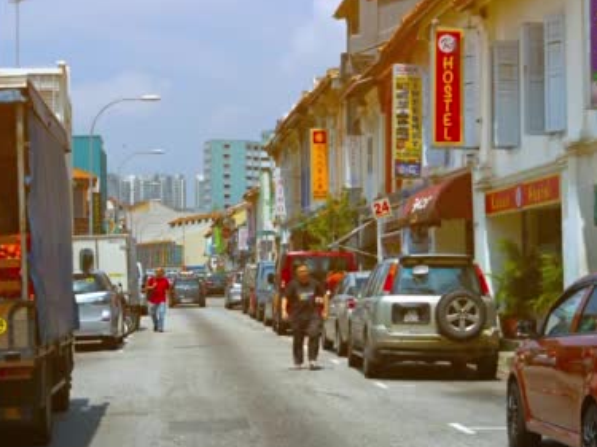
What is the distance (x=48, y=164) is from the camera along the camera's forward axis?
1264 cm

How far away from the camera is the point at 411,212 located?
3281 cm

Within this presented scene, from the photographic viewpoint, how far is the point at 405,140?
3295cm

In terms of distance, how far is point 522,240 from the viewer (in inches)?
1131

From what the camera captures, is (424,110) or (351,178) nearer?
(424,110)

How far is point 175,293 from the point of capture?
6417 centimetres

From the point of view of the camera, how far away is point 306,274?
20979mm

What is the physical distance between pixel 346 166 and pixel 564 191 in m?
25.7

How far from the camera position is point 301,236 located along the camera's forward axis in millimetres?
62906

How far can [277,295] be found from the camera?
112ft

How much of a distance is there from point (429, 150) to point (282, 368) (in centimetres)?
1329

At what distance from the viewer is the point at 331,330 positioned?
25.5 meters

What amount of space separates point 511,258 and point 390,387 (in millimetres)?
8363

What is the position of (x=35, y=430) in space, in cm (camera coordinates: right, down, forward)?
(-241, 190, 1169)

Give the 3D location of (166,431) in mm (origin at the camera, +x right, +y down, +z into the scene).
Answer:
(-1319, 2082, 12729)

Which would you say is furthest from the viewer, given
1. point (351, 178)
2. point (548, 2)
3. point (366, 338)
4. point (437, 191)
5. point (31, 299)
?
point (351, 178)

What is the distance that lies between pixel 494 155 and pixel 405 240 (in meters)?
9.02

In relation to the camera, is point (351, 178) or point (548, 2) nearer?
point (548, 2)

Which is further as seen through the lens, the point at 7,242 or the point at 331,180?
the point at 331,180

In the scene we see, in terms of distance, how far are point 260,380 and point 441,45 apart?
1162 centimetres

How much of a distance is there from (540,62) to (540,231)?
453 cm

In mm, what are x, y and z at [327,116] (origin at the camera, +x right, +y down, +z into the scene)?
(1219, -4536, 54400)

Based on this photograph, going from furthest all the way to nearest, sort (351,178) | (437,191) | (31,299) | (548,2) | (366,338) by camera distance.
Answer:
1. (351,178)
2. (437,191)
3. (548,2)
4. (366,338)
5. (31,299)
